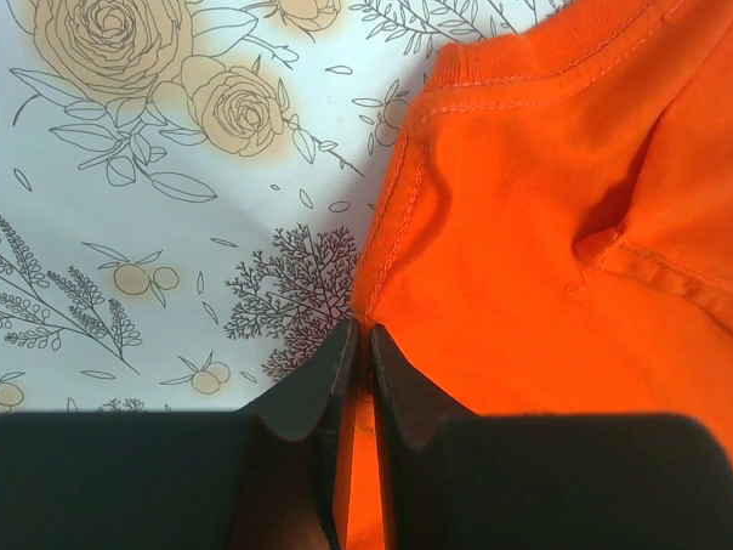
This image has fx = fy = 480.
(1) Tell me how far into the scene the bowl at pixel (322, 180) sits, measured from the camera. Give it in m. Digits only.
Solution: bowl not found
(2) Locate an orange cloth and estimate the distance from the camera (m).
Solution: (557, 222), 0.187 m
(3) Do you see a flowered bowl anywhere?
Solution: no
